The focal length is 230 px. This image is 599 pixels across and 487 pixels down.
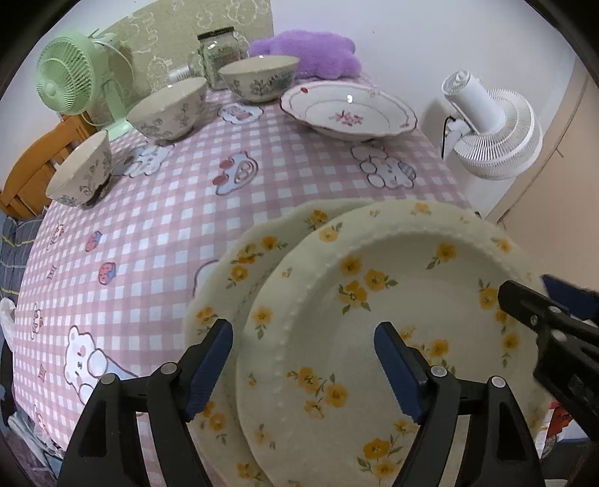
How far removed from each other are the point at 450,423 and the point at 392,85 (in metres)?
0.675

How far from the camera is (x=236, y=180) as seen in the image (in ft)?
0.705

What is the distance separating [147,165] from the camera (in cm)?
24.3

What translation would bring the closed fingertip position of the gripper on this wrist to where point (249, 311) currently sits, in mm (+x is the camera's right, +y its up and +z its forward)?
(-30, 6, -3)

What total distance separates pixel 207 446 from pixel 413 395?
0.333ft

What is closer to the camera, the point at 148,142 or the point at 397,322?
the point at 397,322

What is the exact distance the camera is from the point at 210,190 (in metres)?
0.211

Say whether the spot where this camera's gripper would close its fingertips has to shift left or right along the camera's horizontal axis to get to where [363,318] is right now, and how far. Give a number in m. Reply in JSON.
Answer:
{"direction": "right", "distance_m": 0.037}

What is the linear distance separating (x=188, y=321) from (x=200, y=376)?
0.050m

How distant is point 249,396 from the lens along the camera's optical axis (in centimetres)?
9.5

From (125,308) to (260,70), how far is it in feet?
1.026

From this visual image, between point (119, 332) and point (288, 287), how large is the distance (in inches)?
6.32

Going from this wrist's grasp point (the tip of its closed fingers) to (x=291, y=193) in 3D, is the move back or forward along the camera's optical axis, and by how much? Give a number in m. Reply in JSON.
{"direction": "forward", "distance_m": 0.073}

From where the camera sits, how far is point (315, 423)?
10.2 centimetres

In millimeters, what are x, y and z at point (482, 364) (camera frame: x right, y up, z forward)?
(118, -67, 105)

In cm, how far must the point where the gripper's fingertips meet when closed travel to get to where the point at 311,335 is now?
1.4

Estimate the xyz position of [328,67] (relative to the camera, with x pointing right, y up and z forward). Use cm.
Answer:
(5.0, 37.3, 32.4)

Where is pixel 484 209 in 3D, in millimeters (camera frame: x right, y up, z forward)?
(992, 284, 937)

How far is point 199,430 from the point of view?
0.086 metres

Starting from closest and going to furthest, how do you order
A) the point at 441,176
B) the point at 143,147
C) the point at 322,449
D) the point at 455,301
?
the point at 322,449 → the point at 455,301 → the point at 441,176 → the point at 143,147

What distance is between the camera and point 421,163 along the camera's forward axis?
22.7 cm

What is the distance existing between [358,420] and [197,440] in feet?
0.294

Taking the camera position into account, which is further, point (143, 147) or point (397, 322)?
point (143, 147)

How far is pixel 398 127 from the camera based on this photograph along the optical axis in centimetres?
22.3

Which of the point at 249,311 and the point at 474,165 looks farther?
the point at 474,165

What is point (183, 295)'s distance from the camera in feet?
0.533

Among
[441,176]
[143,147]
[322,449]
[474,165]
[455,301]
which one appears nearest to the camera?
[322,449]
